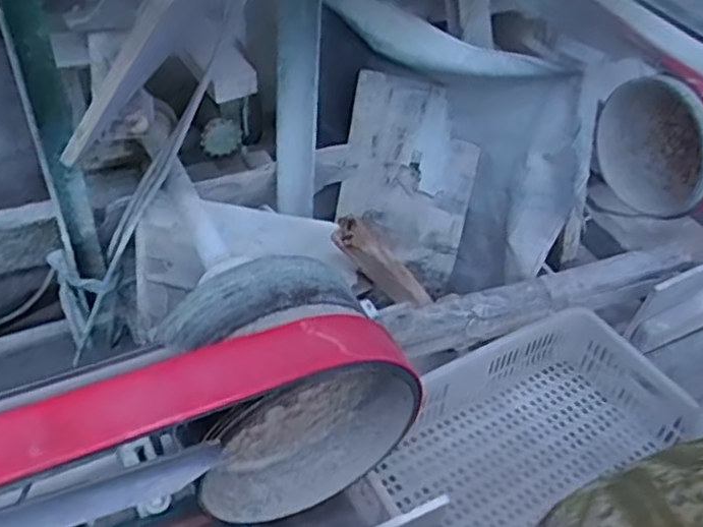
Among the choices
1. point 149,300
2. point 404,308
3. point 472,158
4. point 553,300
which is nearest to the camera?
point 149,300

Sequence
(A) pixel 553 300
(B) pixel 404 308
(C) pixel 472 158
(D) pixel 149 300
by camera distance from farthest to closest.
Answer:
(C) pixel 472 158 → (A) pixel 553 300 → (B) pixel 404 308 → (D) pixel 149 300

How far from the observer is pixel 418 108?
155.2 centimetres

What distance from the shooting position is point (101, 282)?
1119mm

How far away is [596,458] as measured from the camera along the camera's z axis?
132.7 centimetres

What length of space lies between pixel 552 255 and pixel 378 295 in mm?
524

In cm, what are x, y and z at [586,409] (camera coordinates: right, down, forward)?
(47.9, 29.8, 140.3)

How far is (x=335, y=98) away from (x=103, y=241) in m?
0.61

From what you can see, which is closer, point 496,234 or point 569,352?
point 569,352

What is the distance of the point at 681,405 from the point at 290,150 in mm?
911

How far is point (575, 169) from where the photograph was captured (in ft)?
4.51

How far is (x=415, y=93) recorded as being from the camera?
1.54 metres

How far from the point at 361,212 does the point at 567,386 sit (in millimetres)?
617

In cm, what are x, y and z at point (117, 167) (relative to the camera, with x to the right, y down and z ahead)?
(-40.7, -16.7, 123.5)

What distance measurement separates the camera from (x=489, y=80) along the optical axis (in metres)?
1.46

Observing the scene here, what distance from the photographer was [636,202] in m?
1.51

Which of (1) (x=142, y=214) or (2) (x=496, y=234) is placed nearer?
(1) (x=142, y=214)

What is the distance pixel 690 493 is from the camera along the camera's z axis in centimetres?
18.3

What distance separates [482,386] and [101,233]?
0.77m

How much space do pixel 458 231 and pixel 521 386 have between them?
0.43 m

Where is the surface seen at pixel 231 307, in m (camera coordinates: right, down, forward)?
(-0.130, 0.048, 0.764)

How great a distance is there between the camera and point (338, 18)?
1439 mm

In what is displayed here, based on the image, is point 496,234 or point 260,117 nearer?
point 260,117
